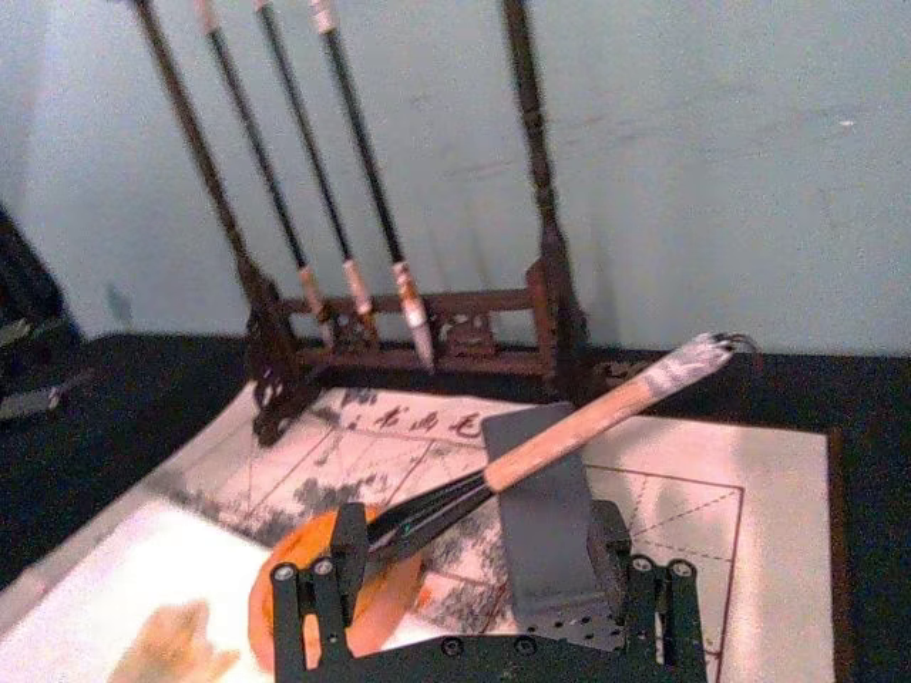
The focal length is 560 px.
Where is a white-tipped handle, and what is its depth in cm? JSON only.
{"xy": [701, 356], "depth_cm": 21.4}
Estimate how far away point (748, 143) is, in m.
0.349
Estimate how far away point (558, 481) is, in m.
0.258
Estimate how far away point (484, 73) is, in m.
0.403
